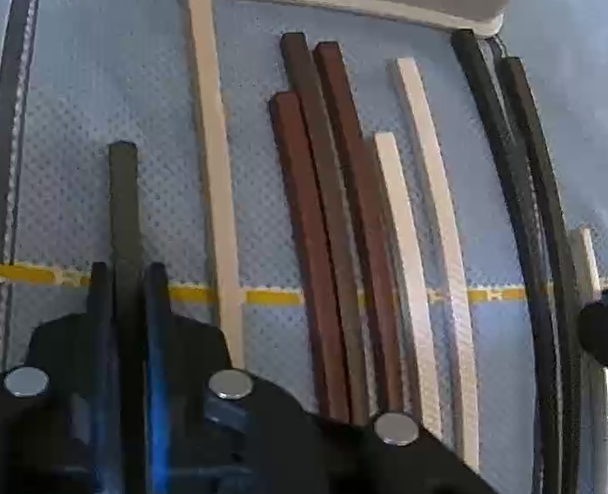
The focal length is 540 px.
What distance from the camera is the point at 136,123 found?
0.132 meters

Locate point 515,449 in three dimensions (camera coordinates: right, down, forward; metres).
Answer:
(0.074, 0.067, 0.159)

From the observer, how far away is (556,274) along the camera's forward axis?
0.570ft

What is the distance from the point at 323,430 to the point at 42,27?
124 millimetres

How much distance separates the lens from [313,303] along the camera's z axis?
0.461 feet

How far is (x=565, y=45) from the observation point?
0.205m

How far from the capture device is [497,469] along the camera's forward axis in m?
0.156

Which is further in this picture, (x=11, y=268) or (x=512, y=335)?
(x=512, y=335)

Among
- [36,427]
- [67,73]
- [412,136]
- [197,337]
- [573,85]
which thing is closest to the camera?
[36,427]

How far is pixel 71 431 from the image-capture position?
0.070 metres

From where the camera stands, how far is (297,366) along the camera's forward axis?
0.138m

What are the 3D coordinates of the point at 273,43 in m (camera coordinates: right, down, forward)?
(-0.007, -0.060, 0.153)

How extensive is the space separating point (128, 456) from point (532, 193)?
0.495ft

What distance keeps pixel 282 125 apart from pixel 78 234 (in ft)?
0.205

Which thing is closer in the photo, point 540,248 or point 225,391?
point 225,391

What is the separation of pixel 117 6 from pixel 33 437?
0.396 ft

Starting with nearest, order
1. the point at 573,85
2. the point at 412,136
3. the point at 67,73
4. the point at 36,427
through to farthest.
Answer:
the point at 36,427, the point at 67,73, the point at 412,136, the point at 573,85

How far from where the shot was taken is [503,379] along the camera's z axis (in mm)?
161

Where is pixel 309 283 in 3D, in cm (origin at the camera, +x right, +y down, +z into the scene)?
(0.2, 1.0, 14.1)

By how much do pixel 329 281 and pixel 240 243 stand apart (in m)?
0.026

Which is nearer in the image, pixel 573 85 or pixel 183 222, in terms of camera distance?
pixel 183 222

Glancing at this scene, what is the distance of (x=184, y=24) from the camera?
5.64 inches

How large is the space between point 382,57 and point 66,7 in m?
0.101
